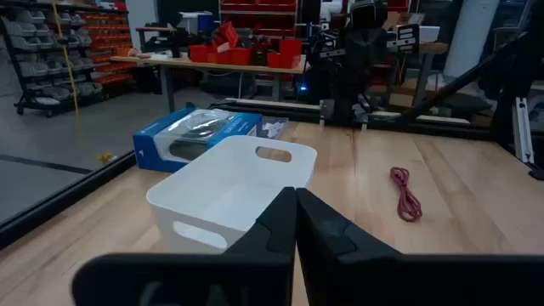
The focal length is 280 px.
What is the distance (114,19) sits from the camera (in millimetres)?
4375

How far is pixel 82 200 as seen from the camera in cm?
39.8

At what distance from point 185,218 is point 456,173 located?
49.1 centimetres

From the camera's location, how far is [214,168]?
0.370 m

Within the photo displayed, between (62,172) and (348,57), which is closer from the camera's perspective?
(348,57)

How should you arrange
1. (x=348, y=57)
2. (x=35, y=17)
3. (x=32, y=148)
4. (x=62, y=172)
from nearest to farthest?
(x=348, y=57) → (x=62, y=172) → (x=32, y=148) → (x=35, y=17)

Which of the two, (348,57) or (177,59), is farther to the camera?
(177,59)

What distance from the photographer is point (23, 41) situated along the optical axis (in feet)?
10.995

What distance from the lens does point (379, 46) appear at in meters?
0.501

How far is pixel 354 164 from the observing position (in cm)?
53.2

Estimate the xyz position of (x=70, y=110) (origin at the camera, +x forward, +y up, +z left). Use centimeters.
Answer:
(376.1, 63.2, 281.6)

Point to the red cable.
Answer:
(406,195)

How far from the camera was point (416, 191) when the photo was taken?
44.6cm

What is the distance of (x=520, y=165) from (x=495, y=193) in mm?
168

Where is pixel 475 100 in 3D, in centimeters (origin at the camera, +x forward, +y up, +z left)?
(223.4, 45.2, -165.3)

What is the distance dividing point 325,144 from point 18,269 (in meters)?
0.528

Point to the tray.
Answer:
[229, 187]

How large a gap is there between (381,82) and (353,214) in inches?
133.05

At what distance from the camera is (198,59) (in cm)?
248.0
